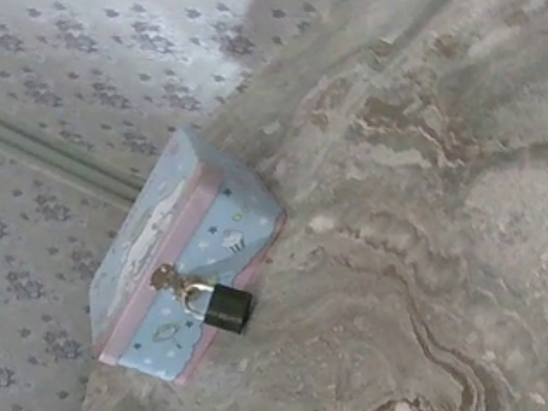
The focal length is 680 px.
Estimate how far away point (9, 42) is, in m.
0.742
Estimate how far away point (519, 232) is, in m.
0.308
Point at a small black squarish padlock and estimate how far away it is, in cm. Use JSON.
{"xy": [227, 308], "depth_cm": 49.3}
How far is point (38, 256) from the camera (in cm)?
84.6
